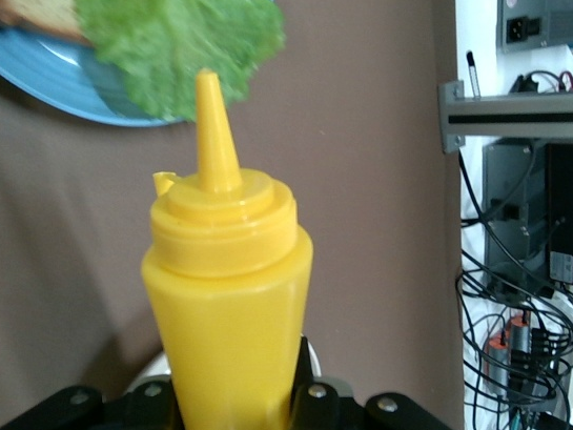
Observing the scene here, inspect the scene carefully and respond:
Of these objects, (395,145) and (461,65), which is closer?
(395,145)

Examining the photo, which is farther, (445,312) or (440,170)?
(445,312)

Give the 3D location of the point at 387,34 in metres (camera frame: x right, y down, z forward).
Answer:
(0.100, -0.179, 0.399)

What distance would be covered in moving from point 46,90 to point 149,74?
0.174 ft

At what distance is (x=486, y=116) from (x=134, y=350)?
408mm

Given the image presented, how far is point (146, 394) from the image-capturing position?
115 millimetres

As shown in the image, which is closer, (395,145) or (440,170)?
(395,145)

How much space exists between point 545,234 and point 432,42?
0.342m

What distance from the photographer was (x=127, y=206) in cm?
26.5

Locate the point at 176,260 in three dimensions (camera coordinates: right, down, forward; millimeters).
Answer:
(-25, 10, 92)

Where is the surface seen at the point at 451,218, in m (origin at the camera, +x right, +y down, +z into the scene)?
(0.214, 0.004, 0.529)

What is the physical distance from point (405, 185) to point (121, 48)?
0.333m

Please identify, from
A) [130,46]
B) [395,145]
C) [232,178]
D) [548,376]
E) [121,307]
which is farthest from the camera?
[548,376]

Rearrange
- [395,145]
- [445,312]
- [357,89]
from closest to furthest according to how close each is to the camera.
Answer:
[357,89], [395,145], [445,312]

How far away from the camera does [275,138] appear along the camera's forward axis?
0.333 metres

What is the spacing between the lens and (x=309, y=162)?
361 millimetres

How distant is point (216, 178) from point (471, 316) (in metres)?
0.614

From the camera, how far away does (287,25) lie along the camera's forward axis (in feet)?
1.062

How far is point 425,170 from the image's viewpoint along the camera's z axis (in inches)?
18.74

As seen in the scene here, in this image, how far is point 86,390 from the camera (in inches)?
4.46

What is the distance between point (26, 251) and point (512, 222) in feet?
1.878

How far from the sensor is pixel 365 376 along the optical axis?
464mm

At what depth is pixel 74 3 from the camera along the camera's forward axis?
207 millimetres
